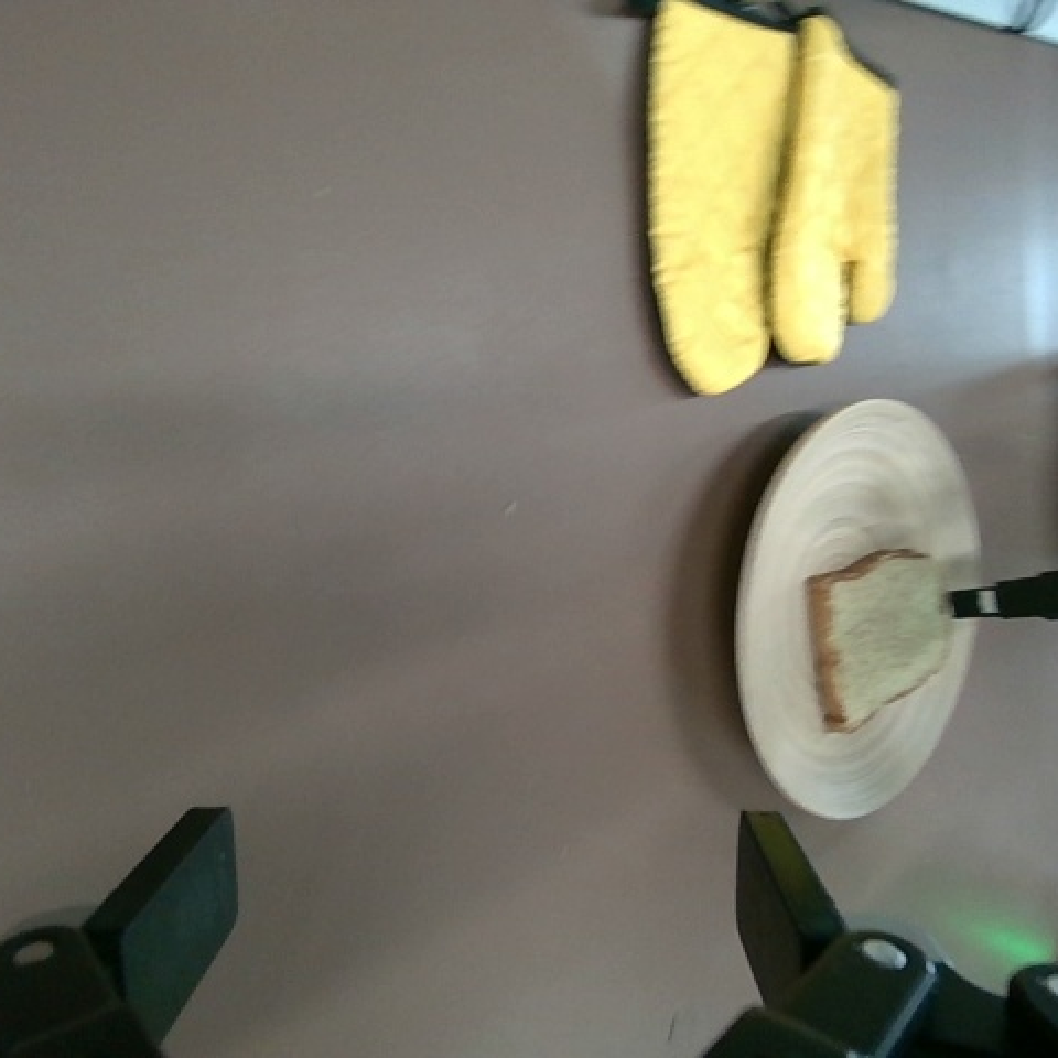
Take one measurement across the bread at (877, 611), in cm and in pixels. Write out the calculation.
True size: about 11.4 cm
Endpoints: (870, 557), (889, 701)
Size in the image = sqrt((889 - 870)^2 + (701 - 557)^2) = 145 px
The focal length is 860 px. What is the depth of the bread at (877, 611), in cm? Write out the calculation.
Distance = focal length * true size / size in the image = 860 * 11.4 / 145 = 67.6 cm
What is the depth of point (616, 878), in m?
0.53
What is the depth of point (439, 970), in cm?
44.9
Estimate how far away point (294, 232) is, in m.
0.38
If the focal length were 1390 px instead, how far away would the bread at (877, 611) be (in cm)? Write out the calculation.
Distance = focal length * true size / size in the image = 1390 * 11.4 / 145 = 109.3 cm
